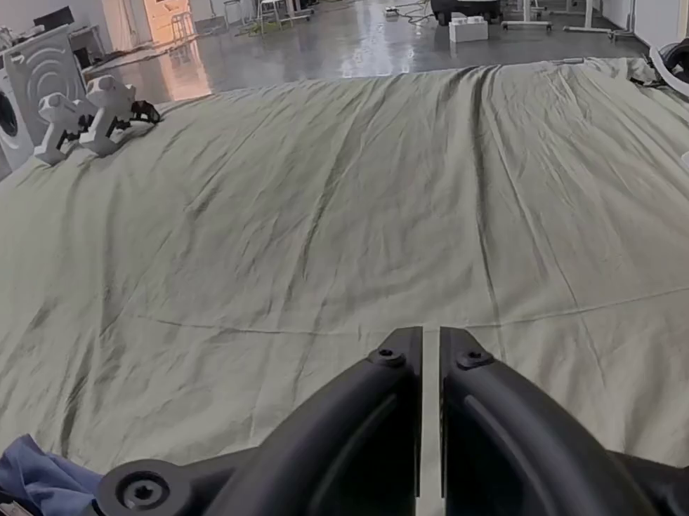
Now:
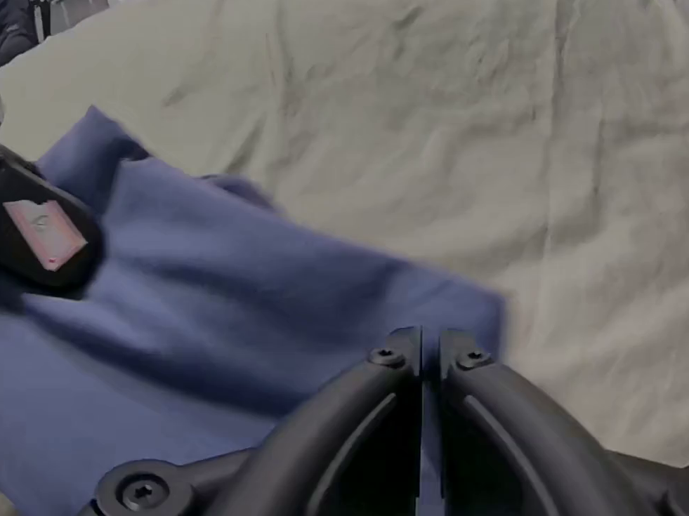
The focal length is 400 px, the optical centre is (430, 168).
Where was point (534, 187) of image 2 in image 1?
[252, 383]
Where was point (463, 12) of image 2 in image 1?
[253, 181]
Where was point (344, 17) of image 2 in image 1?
[159, 209]
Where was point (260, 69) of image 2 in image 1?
[94, 284]
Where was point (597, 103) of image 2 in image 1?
[329, 279]
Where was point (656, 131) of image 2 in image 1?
[375, 298]
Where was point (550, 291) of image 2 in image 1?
hidden
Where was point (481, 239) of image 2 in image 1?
[211, 431]
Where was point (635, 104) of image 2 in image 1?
[367, 269]
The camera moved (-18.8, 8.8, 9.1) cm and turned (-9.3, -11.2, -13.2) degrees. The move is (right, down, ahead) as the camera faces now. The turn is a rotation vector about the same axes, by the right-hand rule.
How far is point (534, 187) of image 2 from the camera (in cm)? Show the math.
In image 1: (252, 383)
Lens distortion: too large to triangulate
Estimated depth ≈ 24.7 cm
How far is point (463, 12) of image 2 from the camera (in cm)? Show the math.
In image 1: (253, 181)
Lens distortion: too large to triangulate
Estimated depth ≈ 51.9 cm
